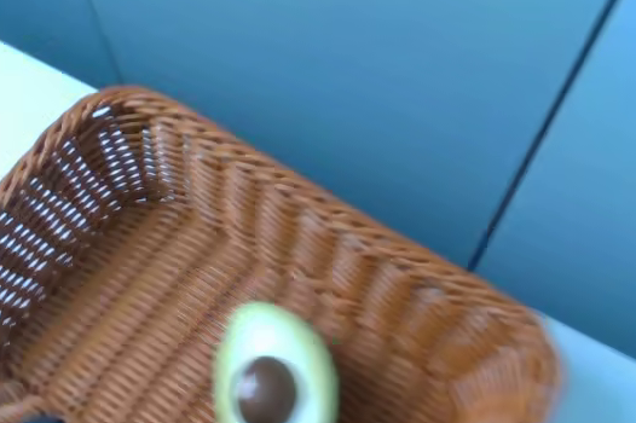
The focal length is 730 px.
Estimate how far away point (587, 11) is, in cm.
40.8
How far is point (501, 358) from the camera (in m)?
0.385
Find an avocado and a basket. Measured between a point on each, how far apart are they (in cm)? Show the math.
Avocado: pixel (275, 386), depth ≈ 36.1 cm
Basket: pixel (454, 320), depth ≈ 39.4 cm
Difference across the image ≈ 9.7 cm
Depth difference = 39.4 − 36.1 = 3.3 cm
Straight-line distance = √(difference across the image² + depth difference²) = √(9.7² + 3.3²) = 10.2 cm
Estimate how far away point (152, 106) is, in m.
0.433
